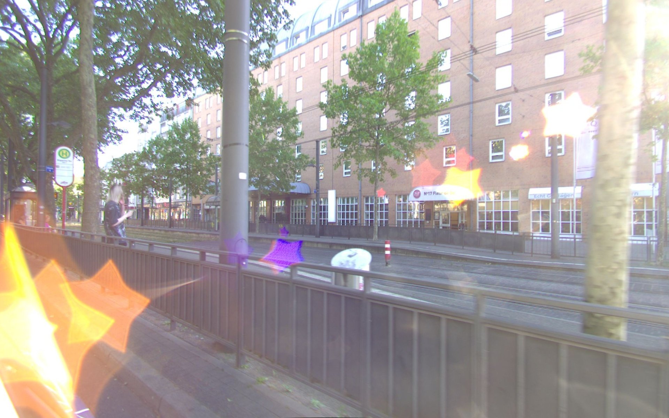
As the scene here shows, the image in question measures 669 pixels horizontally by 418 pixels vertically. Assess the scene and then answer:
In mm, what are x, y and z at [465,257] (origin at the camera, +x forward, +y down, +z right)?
(12792, 1790, 5001)

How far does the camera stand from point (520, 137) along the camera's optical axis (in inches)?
1027

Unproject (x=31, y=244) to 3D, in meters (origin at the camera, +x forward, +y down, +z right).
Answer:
(11.42, 1.18, -9.80)

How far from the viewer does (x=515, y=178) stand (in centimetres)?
2623

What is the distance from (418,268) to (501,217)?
1955 cm

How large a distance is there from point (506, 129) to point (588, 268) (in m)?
19.1

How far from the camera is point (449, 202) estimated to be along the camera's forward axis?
30008mm

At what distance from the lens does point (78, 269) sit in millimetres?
6855

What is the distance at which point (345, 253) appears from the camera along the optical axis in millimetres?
15641

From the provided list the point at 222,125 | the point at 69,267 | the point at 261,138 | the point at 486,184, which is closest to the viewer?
the point at 222,125

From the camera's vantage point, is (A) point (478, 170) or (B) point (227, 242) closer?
(B) point (227, 242)

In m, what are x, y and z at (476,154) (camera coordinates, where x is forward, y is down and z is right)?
(28.28, -4.18, 11.93)

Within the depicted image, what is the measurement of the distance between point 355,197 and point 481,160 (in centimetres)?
1355

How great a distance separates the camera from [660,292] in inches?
290

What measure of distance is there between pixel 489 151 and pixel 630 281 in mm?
20522

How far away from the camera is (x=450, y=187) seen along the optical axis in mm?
26774

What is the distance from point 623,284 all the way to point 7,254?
1885 centimetres

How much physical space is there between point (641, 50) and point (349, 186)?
117 ft

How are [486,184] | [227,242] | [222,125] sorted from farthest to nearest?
[486,184], [227,242], [222,125]

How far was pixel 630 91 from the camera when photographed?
1.78 metres

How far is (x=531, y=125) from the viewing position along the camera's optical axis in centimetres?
2560

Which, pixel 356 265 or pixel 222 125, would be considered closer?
pixel 222 125
